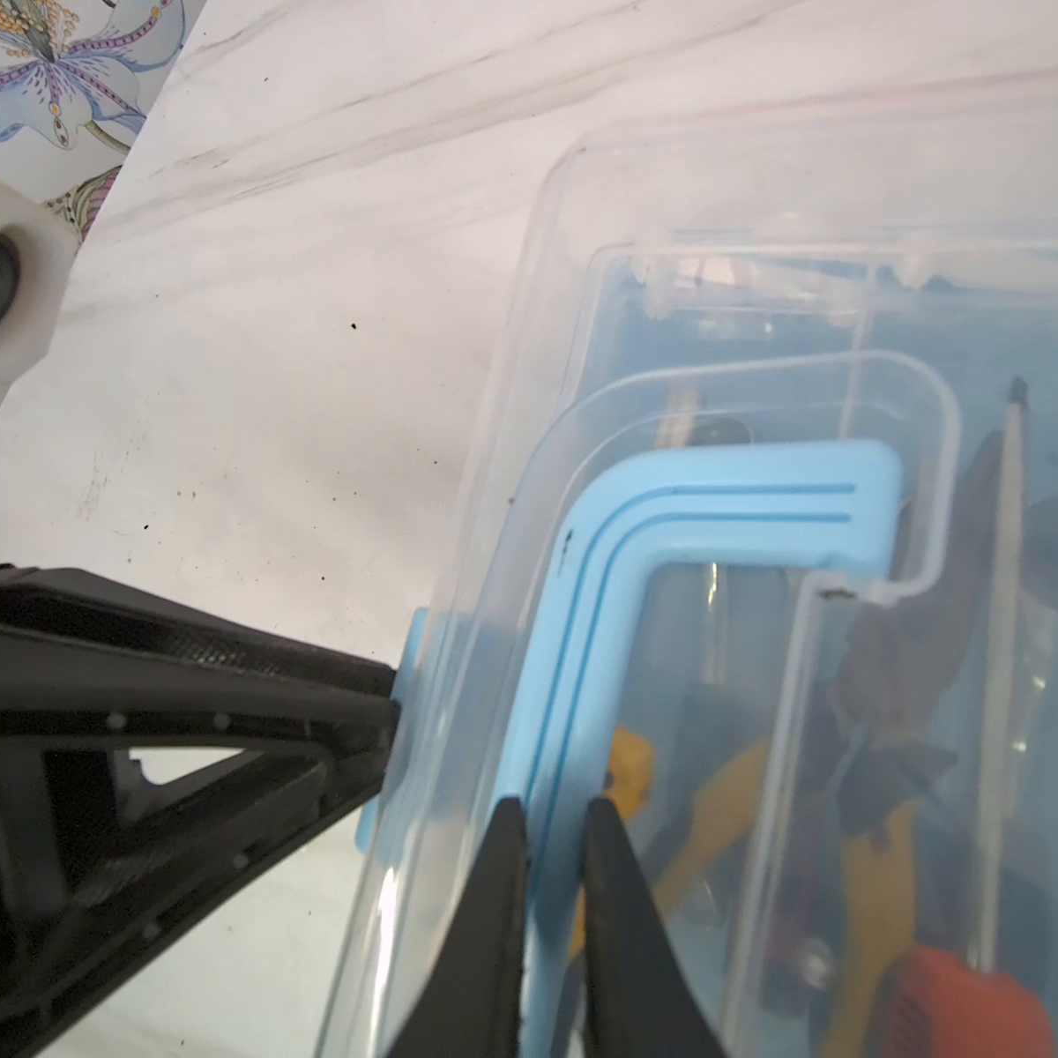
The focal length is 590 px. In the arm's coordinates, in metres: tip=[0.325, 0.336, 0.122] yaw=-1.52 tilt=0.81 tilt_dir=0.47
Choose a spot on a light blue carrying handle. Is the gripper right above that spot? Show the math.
Light blue carrying handle: pixel (733, 495)
Going straight down, the gripper lands at: (542, 838)
Gap right in the image ~ 0.034 m
Gap up in the image ~ 0.050 m
Image right, in the arm's axes = (cos(yaw), sin(yaw)) = (cos(-1.52), sin(-1.52)) = (0.051, -0.999)
Image up, in the arm's axes = (-sin(yaw), cos(yaw)) = (0.999, 0.051)
Move = gap right * image right + gap up * image up = 0.034 * (0.051, -0.999) + 0.050 * (0.999, 0.051) = (0.052, -0.031) m
Target = tip + move = (0.325, 0.336) + (0.052, -0.031) = (0.377, 0.305) m
Distance to move = sqrt(0.052**2 + (-0.031)**2) = 0.061 m
Lined up (within 0.02 m)? 0.061 >= 0.02, so no
